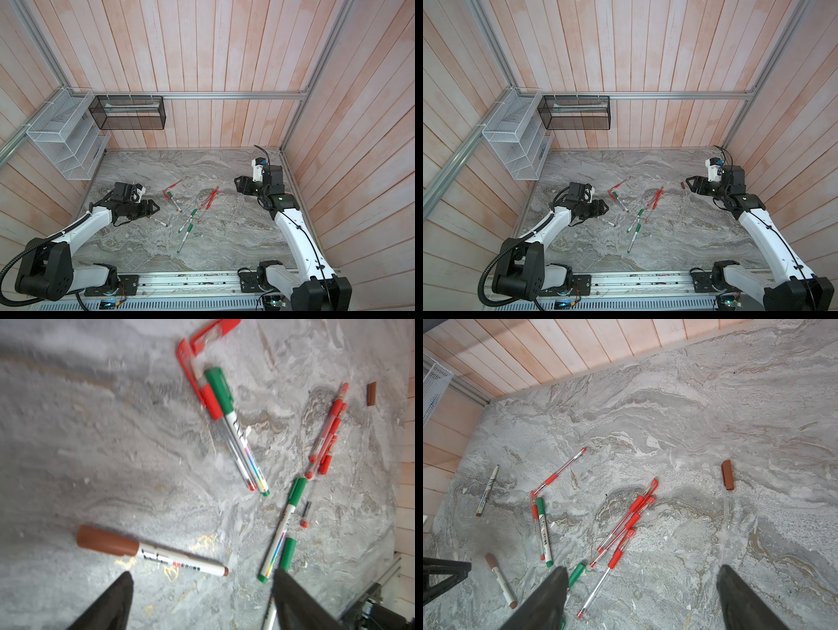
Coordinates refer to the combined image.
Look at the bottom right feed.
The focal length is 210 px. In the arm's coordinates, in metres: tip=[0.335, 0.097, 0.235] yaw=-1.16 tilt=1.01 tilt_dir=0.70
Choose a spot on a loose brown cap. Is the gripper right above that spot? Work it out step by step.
Loose brown cap: at (727, 475)
Where the gripper would land: (708, 574)
Offset right in the picture ~ 0.048 m
Offset up in the picture ~ 0.120 m
Picture right, in the arm's axes = (cos(yaw), sin(yaw)) = (cos(-1.16), sin(-1.16)) = (0.399, -0.917)
Picture up, in the arm's axes = (-sin(yaw), cos(yaw)) = (0.917, 0.399)
Move = offset right * picture right + offset up * picture up = 0.048 * (0.399, -0.917) + 0.120 * (0.917, 0.399) = (0.129, 0.004) m
Goal = tip + move = (0.335, 0.097) + (0.129, 0.004) = (0.464, 0.101) m
Length of the move = sqrt(0.129**2 + 0.004**2) = 0.129 m
Lined up (within 0.02 m)? 0.129 >= 0.02, so no
